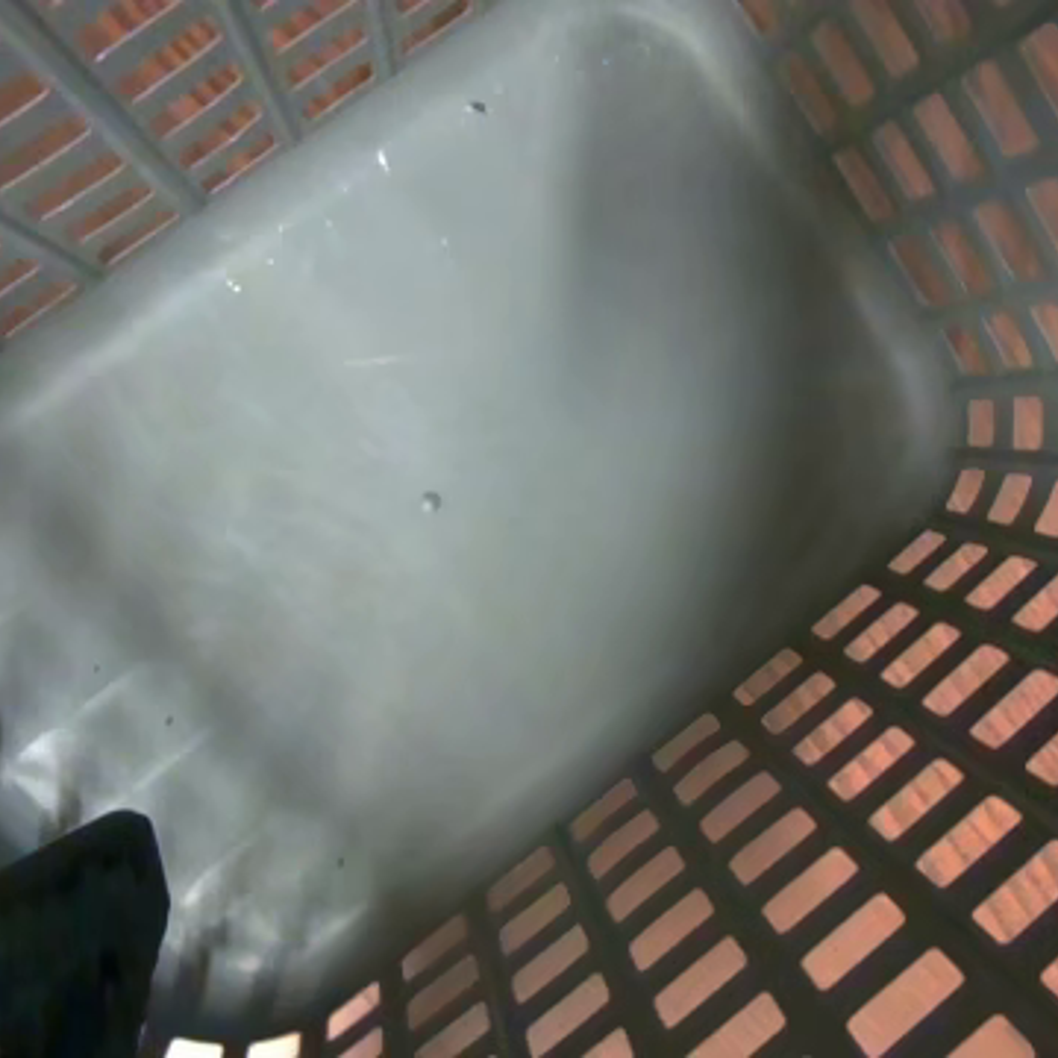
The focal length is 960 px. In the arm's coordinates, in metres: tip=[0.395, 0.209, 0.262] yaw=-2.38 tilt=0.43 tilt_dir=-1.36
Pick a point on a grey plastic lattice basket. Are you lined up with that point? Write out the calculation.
Grey plastic lattice basket: at (489, 386)
Spot straight below the gripper: (442, 565)
Offset right in the picture ≈ 0.016 m
Offset up in the picture ≈ 0.061 m
Picture right, in the arm's axes = (cos(yaw), sin(yaw)) = (cos(-2.38), sin(-2.38)) = (-0.724, -0.690)
Picture up, in the arm's axes = (-sin(yaw), cos(yaw)) = (0.690, -0.724)
Move = offset right × picture right + offset up × picture up = 0.016 × (-0.724, -0.690) + 0.061 × (0.690, -0.724) = (0.031, -0.055) m
New position = tip + move = (0.395, 0.209) + (0.031, -0.055) = (0.426, 0.154) m
Length of the move = √(0.031² + (-0.055)²) = 0.063 m
Lined up (within 0.02 m)? 0.063 ≥ 0.02, so no
